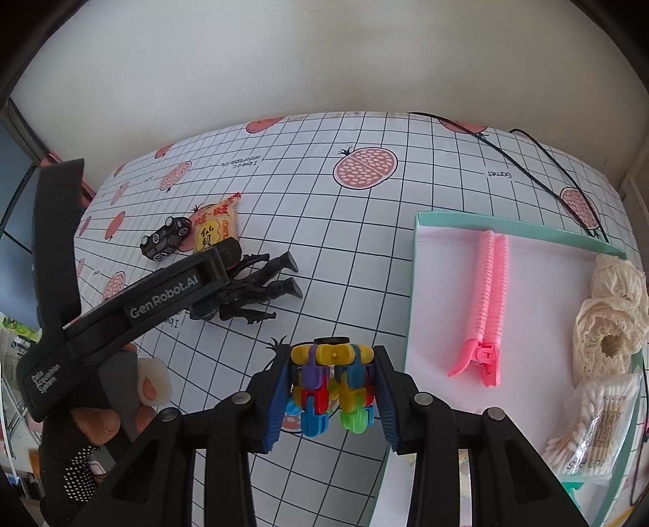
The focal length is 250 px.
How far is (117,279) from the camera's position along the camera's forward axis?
0.28 m

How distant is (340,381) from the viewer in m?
0.10

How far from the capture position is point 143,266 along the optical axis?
0.872ft

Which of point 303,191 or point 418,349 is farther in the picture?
point 303,191

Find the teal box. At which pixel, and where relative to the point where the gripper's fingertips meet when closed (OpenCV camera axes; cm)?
[417, 259], offset (6.6, -5.7, 5.1)

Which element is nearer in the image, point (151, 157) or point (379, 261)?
point (379, 261)

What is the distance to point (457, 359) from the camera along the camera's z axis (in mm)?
147

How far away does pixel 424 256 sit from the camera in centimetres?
18.0

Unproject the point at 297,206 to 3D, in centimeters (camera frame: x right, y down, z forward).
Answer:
(-3.1, -7.7, 23.4)

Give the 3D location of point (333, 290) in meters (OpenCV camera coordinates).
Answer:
(0.003, 0.004, 0.191)

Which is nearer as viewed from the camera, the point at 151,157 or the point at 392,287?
the point at 392,287

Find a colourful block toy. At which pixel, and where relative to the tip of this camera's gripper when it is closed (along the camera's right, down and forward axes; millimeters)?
(331, 384), offset (0, 6, -27)

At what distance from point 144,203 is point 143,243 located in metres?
0.18

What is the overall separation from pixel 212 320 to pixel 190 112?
0.51m

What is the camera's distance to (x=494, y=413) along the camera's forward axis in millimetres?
62

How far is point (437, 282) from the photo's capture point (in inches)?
6.69

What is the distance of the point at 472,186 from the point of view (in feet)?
0.66

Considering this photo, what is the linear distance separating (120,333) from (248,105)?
0.48 m

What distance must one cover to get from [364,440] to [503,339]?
120 millimetres
